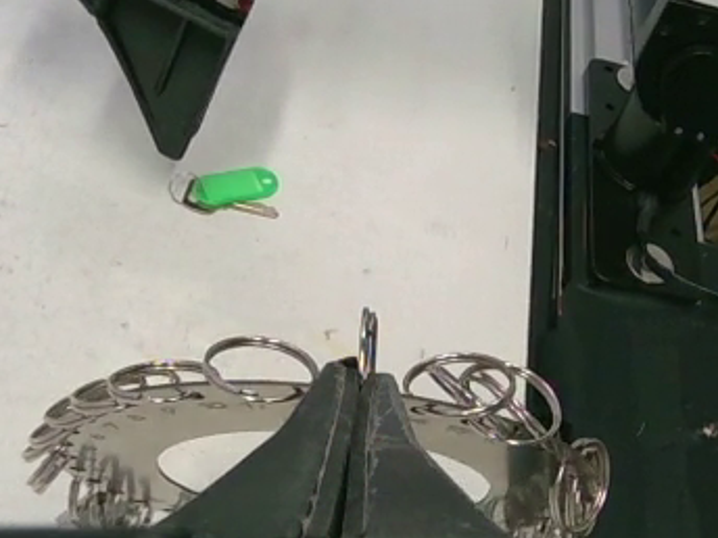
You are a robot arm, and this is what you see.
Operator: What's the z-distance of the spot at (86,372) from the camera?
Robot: about 39.3 cm
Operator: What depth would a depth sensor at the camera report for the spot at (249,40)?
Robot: about 55.0 cm
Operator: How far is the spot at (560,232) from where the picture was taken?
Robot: about 49.3 cm
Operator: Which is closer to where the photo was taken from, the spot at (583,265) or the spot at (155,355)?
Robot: the spot at (155,355)
